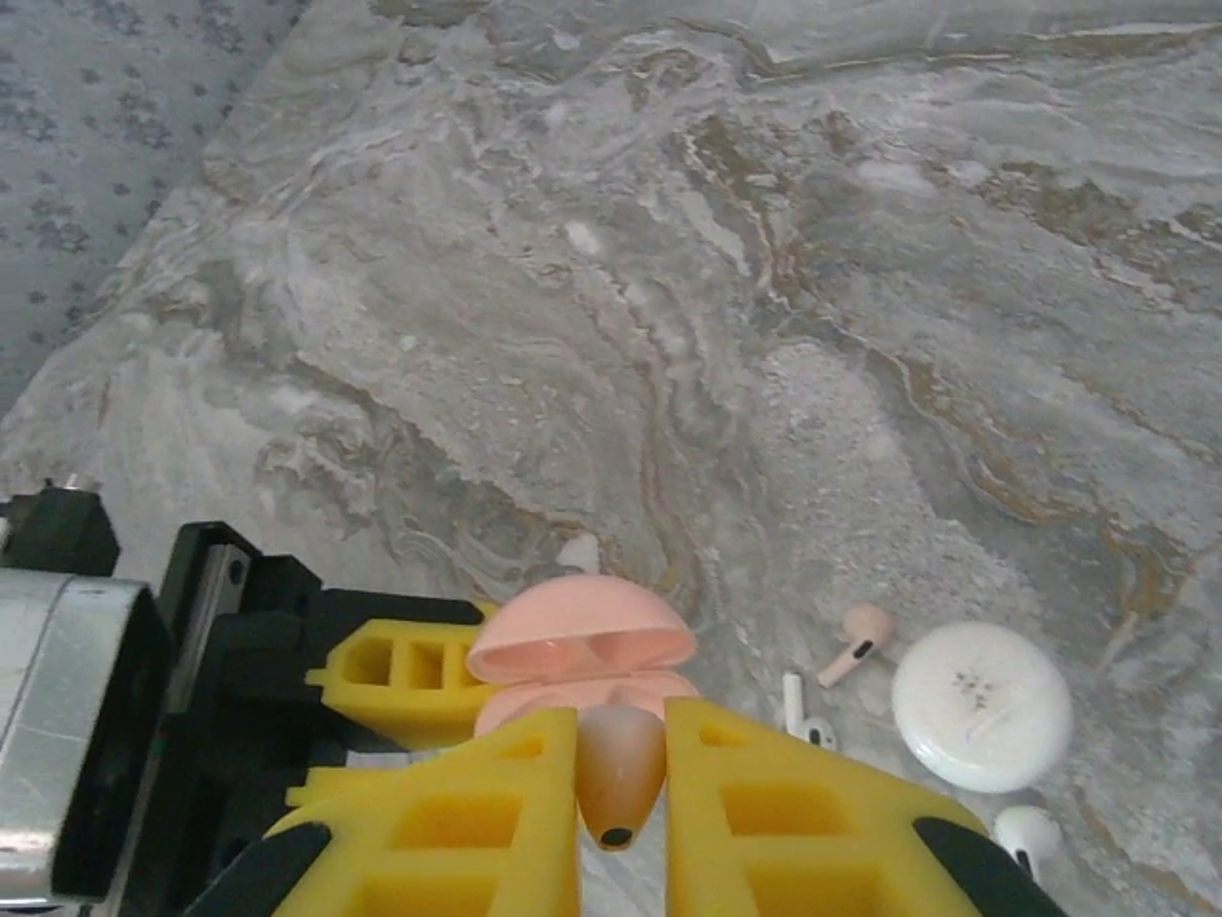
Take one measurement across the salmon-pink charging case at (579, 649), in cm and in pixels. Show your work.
Real span ≈ 4.7 cm
Edge pixels: (466, 660), (694, 639)
Span in the image = √((694 - 466)² + (660 - 639)²) = 229 px
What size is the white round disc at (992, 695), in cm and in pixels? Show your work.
Real span ≈ 4.8 cm
Edge pixels: (924, 764), (1039, 649)
Span in the image = √((1039 - 924)² + (764 - 649)²) = 163 px
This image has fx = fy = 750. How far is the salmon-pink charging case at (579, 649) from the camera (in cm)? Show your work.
Distance = focal length · real span / span in the image = 750 · 4.7 / 229 = 15.4 cm
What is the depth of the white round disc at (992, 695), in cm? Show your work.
Distance = focal length · real span / span in the image = 750 · 4.8 / 163 = 22.1 cm
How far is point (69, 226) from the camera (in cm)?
61.8
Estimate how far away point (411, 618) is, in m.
0.170
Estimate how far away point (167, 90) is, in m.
0.648
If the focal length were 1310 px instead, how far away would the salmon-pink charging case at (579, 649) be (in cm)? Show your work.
Distance = focal length · real span / span in the image = 1310 · 4.7 / 229 = 26.9 cm
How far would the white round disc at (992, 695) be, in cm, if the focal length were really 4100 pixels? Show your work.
Distance = focal length · real span / span in the image = 4100 · 4.8 / 163 = 120.7 cm
